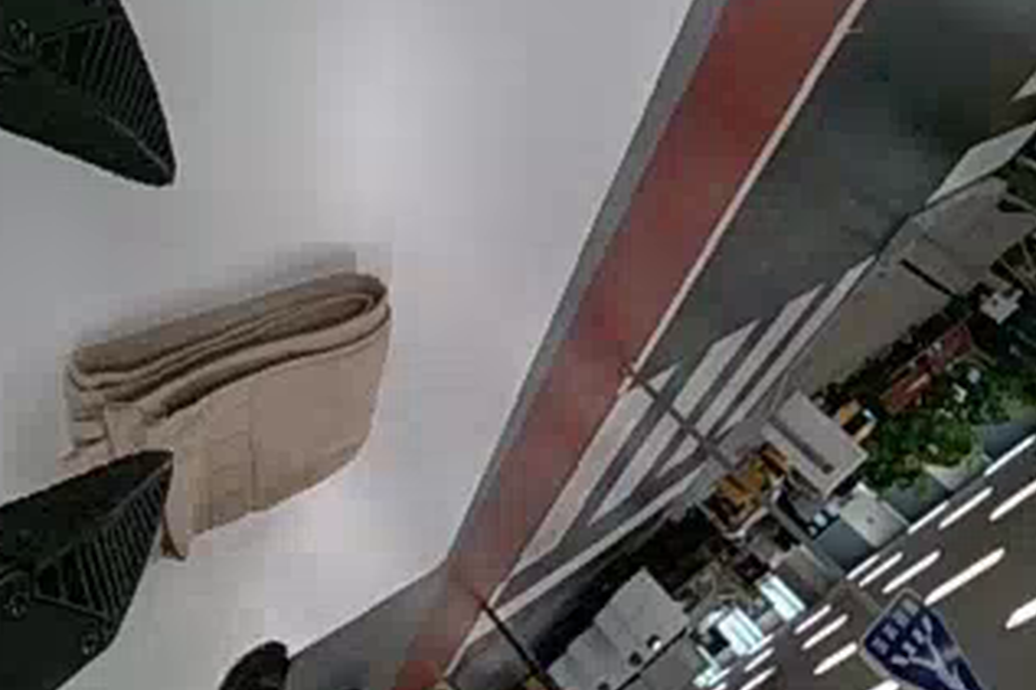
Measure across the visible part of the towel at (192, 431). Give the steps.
Actual size ≈ 20.7 cm
Edges: (60, 465), (377, 385)
Size in the image = √((377 - 60)² + (465 - 385)²) = 327 px
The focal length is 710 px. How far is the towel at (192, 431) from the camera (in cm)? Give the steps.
Distance from the camera = focal length · actual size / size in the image = 710 · 20.7 / 327 = 44.9 cm
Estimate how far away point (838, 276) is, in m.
5.339
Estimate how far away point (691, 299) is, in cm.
358.4
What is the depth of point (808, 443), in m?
7.073
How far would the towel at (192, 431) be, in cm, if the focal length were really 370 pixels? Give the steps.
Distance from the camera = focal length · actual size / size in the image = 370 · 20.7 / 327 = 23.4 cm
